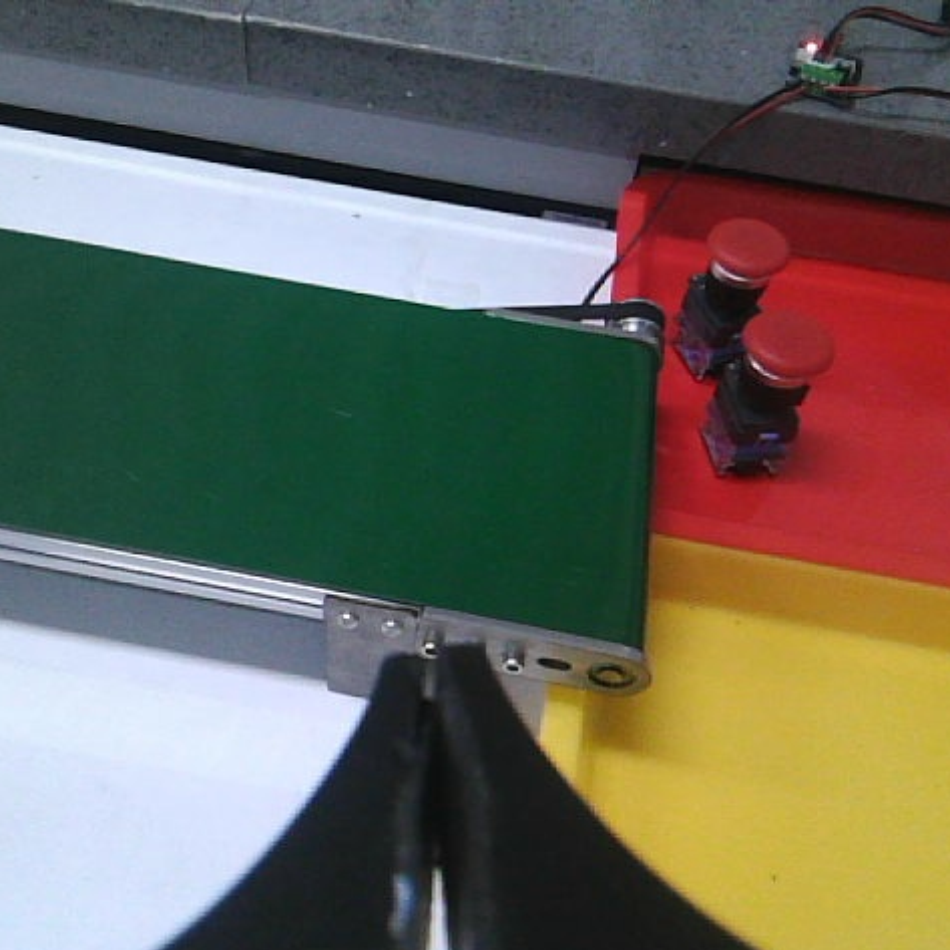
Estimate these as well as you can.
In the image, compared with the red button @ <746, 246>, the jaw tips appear lower.
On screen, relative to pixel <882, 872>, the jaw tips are higher.
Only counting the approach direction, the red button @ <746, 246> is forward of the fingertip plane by 36.7 cm.
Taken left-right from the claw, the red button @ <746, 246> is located 14.3 cm right.
